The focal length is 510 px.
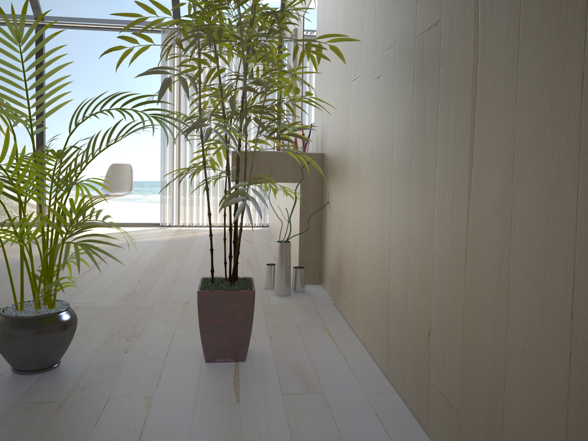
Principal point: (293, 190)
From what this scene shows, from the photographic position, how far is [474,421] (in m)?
1.10

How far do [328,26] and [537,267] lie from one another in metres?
2.26

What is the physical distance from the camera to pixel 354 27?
2.24 m

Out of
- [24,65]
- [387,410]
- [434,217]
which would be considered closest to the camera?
[434,217]

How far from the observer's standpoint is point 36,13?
5099 millimetres

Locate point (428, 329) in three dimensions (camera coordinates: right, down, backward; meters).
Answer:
(0.36, 0.38, -1.37)

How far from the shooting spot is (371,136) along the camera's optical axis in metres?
1.94

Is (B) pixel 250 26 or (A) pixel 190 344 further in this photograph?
(A) pixel 190 344

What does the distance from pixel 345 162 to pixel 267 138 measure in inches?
26.3

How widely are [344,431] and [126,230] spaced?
417 centimetres

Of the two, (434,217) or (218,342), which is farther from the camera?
(218,342)

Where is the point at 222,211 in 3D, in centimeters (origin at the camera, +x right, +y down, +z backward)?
(-75, 23, -536)

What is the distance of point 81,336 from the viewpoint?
2050 millimetres

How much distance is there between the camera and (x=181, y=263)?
11.6ft

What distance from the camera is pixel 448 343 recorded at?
1239 millimetres

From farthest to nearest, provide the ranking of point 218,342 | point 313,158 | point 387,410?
point 313,158
point 218,342
point 387,410

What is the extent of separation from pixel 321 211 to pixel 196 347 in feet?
4.09

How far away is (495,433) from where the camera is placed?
102 centimetres

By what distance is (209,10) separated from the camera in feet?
5.84

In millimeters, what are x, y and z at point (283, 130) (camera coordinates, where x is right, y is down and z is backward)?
(-38, -215, -1825)

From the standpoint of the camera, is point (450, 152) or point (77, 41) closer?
point (450, 152)

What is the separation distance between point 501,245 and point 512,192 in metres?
0.11

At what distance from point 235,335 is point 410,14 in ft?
3.97
